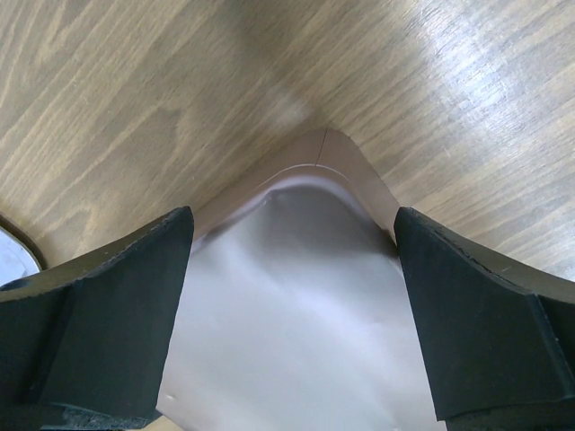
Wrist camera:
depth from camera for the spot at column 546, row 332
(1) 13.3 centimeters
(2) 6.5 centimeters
2
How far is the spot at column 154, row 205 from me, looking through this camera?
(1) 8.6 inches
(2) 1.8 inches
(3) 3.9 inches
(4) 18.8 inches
1
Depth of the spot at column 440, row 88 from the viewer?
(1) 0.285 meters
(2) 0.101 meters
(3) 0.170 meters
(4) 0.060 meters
3
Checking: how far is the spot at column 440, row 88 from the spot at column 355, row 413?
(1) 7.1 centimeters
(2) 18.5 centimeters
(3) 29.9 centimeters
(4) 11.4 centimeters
2
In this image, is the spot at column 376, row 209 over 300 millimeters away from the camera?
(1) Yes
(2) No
2
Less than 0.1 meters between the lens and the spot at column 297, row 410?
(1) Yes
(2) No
2
